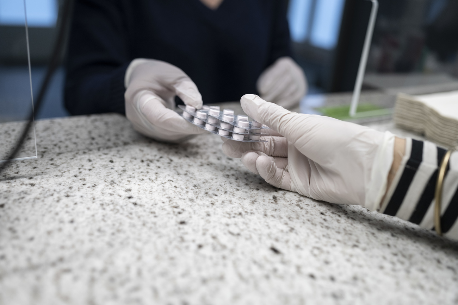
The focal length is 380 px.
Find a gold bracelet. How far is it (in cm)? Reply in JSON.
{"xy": [439, 192], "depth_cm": 32.0}
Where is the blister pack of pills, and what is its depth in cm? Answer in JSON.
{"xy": [224, 123], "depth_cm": 40.1}
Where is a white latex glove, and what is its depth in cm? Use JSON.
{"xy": [317, 154], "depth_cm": 36.2}
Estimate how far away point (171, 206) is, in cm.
35.3
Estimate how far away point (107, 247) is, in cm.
30.0
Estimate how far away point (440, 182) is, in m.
0.318
